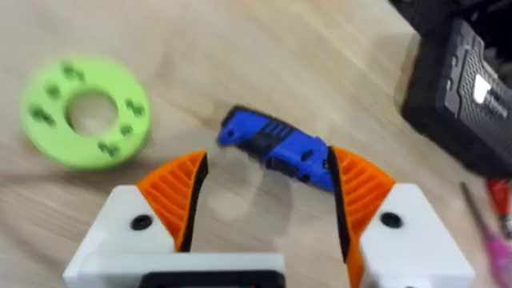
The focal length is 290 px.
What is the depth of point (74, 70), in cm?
22.9
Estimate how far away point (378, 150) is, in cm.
40.1
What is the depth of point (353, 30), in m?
0.402
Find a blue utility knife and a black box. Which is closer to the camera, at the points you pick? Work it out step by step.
Blue utility knife: at (275, 150), depth ~ 28.3 cm
Black box: at (463, 88), depth ~ 40.4 cm
Compare the depths: 28.3 < 40.4
Closer to the camera: blue utility knife
